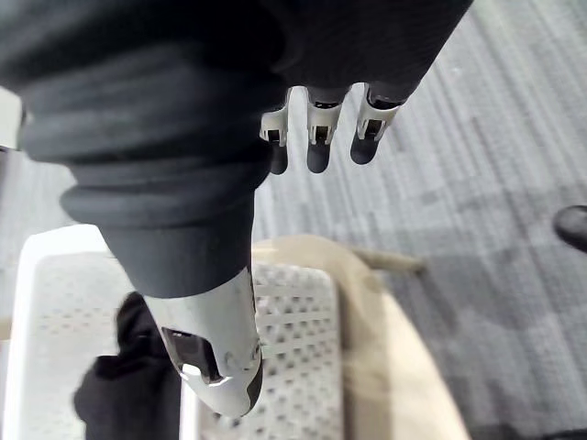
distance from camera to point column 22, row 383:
23 cm
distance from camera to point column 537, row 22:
52 cm
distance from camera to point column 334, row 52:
7 cm
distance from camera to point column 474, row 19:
58 cm
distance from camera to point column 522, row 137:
51 cm
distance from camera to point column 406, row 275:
57 cm
